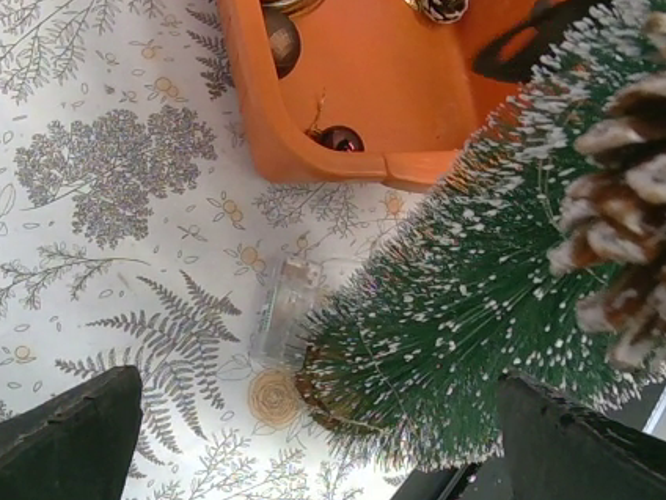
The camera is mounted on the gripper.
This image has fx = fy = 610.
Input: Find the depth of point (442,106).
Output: About 538 mm.
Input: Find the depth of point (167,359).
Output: About 382 mm.
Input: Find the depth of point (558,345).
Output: About 185 mm.
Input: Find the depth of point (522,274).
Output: About 179 mm.
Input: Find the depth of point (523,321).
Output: About 188 mm.
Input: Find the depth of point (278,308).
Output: About 406 mm.
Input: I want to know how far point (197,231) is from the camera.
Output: About 414 mm.
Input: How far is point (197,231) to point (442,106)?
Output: About 249 mm.
